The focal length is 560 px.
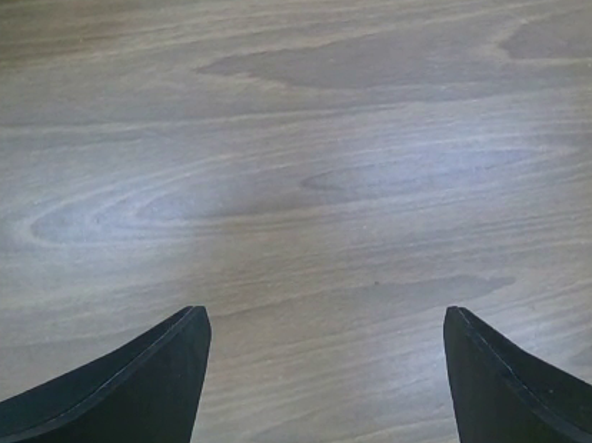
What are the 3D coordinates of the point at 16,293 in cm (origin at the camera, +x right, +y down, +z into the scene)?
(-15.4, 4.0, 32.1)

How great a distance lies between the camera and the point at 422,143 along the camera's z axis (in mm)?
348

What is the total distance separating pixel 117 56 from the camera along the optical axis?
327mm

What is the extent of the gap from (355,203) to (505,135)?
10.9 cm

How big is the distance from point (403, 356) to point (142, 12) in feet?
0.839

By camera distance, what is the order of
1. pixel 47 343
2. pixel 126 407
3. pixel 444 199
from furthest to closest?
pixel 444 199, pixel 47 343, pixel 126 407

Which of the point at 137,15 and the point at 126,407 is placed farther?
the point at 137,15

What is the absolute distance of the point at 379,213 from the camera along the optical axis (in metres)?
0.345

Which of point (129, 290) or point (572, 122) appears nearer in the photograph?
point (129, 290)

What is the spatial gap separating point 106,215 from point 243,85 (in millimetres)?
108

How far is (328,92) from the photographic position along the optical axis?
341 millimetres

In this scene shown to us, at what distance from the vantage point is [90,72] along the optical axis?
0.326m

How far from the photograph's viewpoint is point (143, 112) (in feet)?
1.079

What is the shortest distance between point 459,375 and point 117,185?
0.249 metres

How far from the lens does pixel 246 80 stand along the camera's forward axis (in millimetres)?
335

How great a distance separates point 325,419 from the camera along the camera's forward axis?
34.1cm

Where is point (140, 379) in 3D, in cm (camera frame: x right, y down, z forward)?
(-2.8, 2.9, 10.3)

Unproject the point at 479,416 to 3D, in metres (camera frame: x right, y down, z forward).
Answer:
(0.037, 0.039, 0.107)

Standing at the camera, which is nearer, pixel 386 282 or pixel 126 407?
pixel 126 407

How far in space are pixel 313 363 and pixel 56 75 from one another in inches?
8.67

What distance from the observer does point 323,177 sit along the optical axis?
1.118 feet

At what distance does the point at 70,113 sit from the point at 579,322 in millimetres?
344

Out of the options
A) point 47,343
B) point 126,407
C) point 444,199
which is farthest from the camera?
point 444,199
